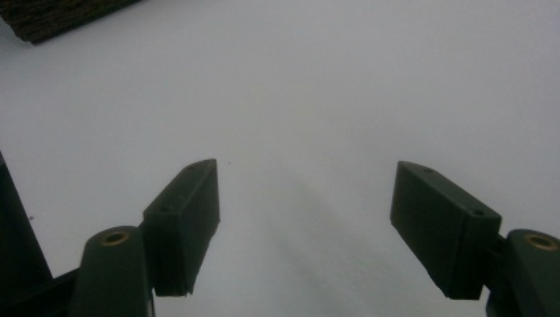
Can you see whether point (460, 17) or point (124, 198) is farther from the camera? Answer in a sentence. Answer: Between point (124, 198) and point (460, 17), the one that lies farther from the camera is point (460, 17).
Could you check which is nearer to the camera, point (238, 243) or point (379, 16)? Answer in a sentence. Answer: Of the two, point (238, 243) and point (379, 16), the one nearest the camera is point (238, 243).
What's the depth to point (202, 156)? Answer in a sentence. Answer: The range from the camera to point (202, 156) is 21.9cm.
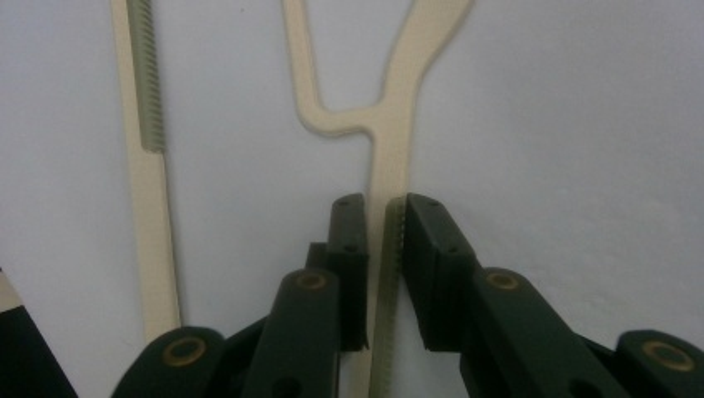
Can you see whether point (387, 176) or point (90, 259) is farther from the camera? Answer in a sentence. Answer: Between point (90, 259) and point (387, 176), the one that lies farther from the camera is point (90, 259).
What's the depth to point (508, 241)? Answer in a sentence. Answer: The range from the camera to point (508, 241) is 11.1cm.
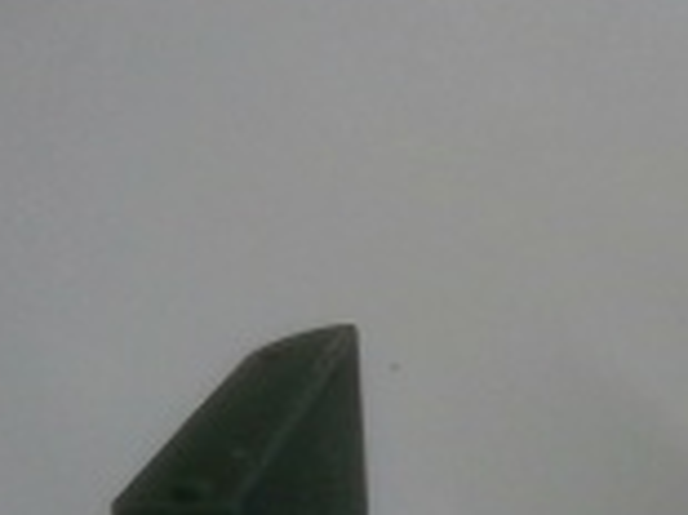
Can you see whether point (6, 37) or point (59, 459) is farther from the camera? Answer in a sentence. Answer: Between point (59, 459) and point (6, 37), the one that lies farther from the camera is point (6, 37).
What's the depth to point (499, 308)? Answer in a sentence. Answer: The range from the camera to point (499, 308) is 22.4cm.
